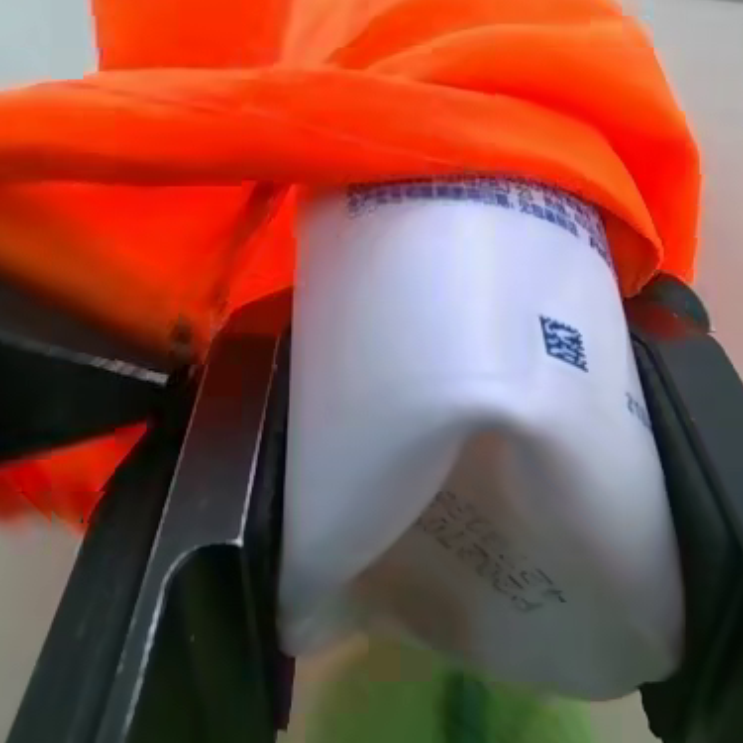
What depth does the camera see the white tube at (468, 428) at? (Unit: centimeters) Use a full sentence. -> The distance between the lens and the white tube at (468, 428) is 5.5 centimeters.
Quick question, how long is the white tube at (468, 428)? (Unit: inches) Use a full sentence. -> The span of the white tube at (468, 428) along its longest direction is 1.7 inches.
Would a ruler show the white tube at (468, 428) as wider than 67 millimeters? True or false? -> false
